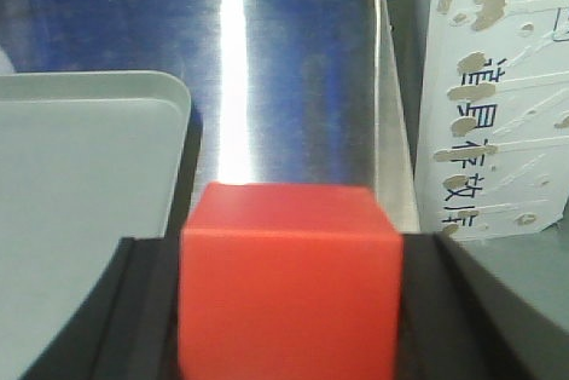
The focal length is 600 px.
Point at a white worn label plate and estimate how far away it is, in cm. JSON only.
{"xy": [535, 86], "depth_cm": 91.5}
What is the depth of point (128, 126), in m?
0.374
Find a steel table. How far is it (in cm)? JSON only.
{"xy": [259, 13], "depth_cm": 44.4}
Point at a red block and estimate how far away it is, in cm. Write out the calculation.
Pixel: (290, 299)
Edges: (179, 304), (399, 304)
Size in the image = 399 − 179 = 220 px
Real size ≈ 3.3 cm
Depth = focal length × real size ÷ size in the image = 600 × 3.3 ÷ 220 = 9.0 cm
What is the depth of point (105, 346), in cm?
8.1
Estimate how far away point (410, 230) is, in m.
0.310
